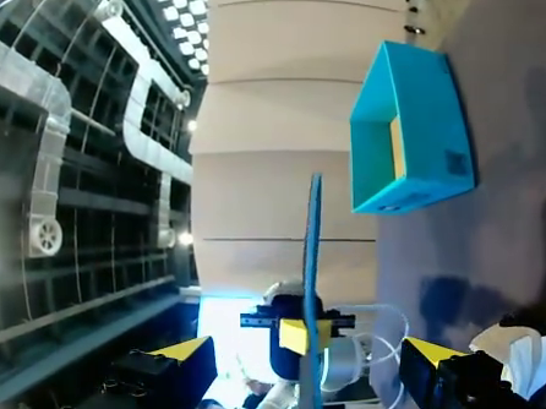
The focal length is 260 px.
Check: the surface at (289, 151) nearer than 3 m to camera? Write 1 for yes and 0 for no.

1

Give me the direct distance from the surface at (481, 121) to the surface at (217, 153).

1.81 m

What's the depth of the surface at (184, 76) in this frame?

5.41 m

